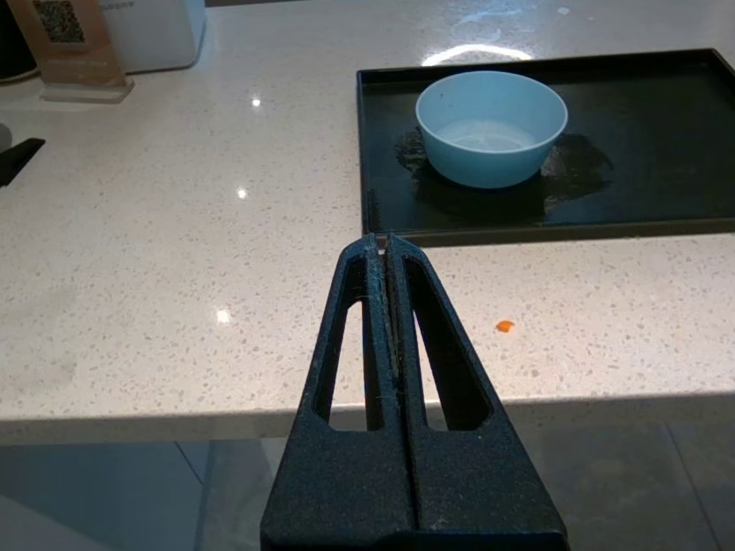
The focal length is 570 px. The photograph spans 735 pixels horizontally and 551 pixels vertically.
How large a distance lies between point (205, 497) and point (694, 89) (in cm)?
105.1

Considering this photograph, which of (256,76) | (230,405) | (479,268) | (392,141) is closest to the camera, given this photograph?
(230,405)

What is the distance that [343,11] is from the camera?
735mm

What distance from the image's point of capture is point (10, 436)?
0.36m

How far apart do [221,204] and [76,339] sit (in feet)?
0.53

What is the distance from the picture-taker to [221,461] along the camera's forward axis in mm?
1172

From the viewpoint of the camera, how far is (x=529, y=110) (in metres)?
0.51

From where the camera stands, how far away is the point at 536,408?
36.1cm

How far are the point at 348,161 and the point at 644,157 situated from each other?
25.9 cm

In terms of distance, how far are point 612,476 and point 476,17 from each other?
0.91 m

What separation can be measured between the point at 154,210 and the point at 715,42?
625mm

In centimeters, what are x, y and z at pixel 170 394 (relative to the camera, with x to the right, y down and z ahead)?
(-12.6, 7.6, 35.8)

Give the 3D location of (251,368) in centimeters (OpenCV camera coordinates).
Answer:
(-7.7, 6.1, 37.2)

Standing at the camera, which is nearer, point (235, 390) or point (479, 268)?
point (235, 390)

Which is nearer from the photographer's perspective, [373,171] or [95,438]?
[95,438]

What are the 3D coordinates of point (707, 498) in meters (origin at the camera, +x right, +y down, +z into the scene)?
(0.650, 0.430, 1.124)

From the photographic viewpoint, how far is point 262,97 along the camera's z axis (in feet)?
1.96

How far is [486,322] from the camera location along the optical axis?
1.303ft

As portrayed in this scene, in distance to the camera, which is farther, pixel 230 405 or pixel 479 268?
pixel 479 268

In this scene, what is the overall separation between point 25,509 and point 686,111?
0.72m

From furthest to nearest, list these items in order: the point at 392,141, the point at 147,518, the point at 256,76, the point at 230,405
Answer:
1. the point at 147,518
2. the point at 256,76
3. the point at 392,141
4. the point at 230,405

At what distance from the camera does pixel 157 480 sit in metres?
0.83

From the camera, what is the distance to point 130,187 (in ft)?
1.64
